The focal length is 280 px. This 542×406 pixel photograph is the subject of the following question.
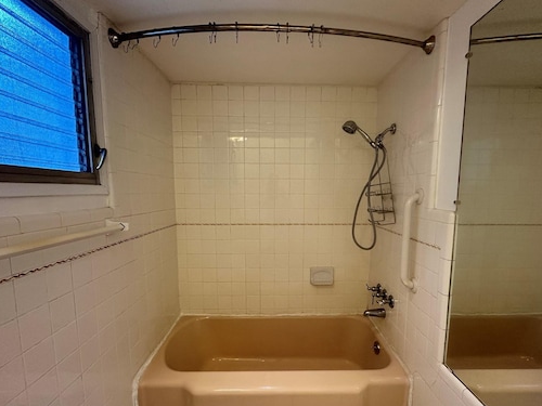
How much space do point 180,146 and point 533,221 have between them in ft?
7.12

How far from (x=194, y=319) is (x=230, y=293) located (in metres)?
0.33

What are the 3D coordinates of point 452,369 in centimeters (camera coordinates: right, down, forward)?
(81, 75, 117)

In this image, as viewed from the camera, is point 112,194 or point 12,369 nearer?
point 12,369

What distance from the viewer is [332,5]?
1254 mm

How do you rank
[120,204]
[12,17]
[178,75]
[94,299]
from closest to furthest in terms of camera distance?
[12,17] → [94,299] → [120,204] → [178,75]

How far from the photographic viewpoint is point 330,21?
4.48 ft

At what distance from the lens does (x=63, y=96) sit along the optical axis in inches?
46.4

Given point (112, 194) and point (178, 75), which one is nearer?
point (112, 194)

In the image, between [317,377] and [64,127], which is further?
[317,377]

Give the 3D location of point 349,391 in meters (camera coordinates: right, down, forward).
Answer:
(0.42, 1.01, 1.40)

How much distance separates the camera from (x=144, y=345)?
5.28ft

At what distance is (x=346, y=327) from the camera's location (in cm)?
217

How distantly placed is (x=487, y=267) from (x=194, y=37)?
1.88m

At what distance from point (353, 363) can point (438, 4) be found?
7.36ft

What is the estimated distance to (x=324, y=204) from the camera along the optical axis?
7.31 ft

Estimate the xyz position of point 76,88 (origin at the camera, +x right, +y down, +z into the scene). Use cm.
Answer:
(-80, -47, 125)

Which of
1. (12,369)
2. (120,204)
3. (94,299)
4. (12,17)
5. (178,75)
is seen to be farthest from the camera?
(178,75)

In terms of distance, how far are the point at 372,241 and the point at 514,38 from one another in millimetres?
1429

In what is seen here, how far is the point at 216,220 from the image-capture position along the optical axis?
2.25 m

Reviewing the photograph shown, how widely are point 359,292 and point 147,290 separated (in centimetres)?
158

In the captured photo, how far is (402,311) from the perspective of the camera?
1595mm

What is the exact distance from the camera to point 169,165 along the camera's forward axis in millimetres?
2134
